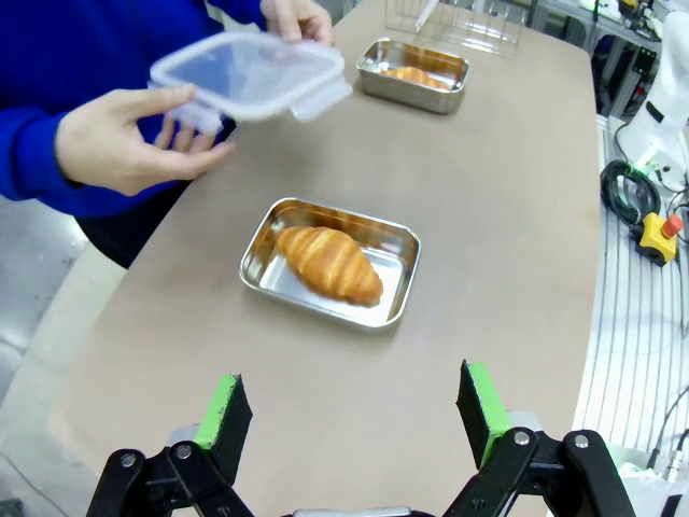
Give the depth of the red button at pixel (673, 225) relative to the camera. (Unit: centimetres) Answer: Approximately 54.9 cm
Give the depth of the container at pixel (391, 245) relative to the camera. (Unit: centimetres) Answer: Approximately 47.0 cm
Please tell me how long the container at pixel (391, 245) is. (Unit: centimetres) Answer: Approximately 19.1 cm
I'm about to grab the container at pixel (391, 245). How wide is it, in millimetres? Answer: Approximately 124 mm
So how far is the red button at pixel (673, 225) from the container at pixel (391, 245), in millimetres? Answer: Approximately 574 mm
